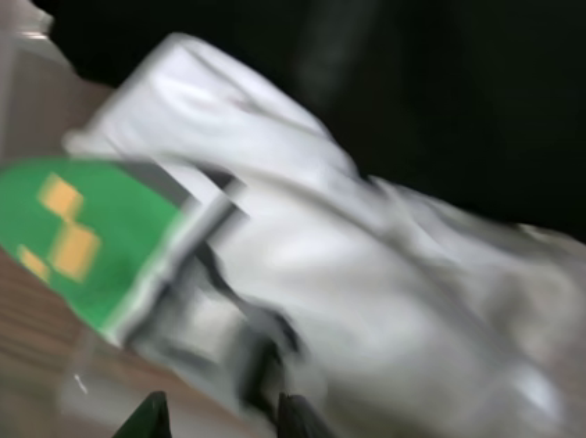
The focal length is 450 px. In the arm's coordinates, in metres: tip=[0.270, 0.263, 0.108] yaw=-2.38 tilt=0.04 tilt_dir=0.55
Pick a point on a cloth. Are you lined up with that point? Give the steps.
Cloth: pixel (496, 103)
Going straight down, the gripper lands at: (240, 324)
Offset right in the image ≈ 0.068 m
Offset up in the image ≈ 0.057 m
Image right, in the arm's axes = (cos(yaw), sin(yaw)) = (cos(-2.38), sin(-2.38)) = (-0.724, -0.690)
Image up, in the arm's axes = (-sin(yaw), cos(yaw)) = (0.690, -0.724)
Move = offset right × image right + offset up × image up = 0.068 × (-0.724, -0.690) + 0.057 × (0.690, -0.724) = (-0.010, -0.088) m
Target = tip + move = (0.270, 0.263) + (-0.010, -0.088) = (0.260, 0.175) m
Distance to move = √((-0.010)² + (-0.088)²) = 0.089 m
Lined up (within 0.02 m)? 0.089 ≥ 0.02, so no
